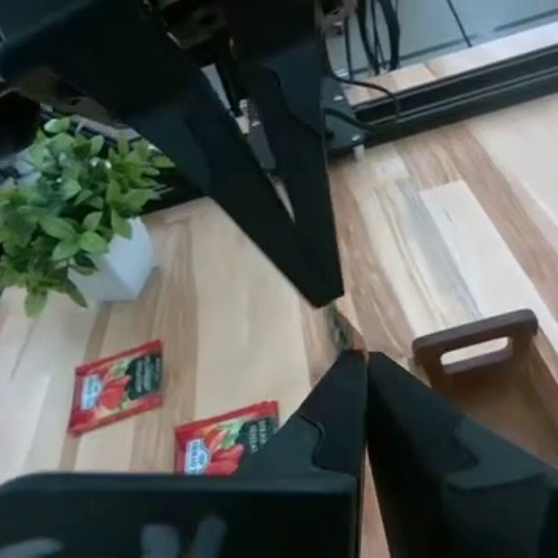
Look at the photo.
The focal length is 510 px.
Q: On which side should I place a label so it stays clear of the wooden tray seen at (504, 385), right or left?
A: left
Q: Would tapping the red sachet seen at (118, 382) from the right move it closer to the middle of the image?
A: no
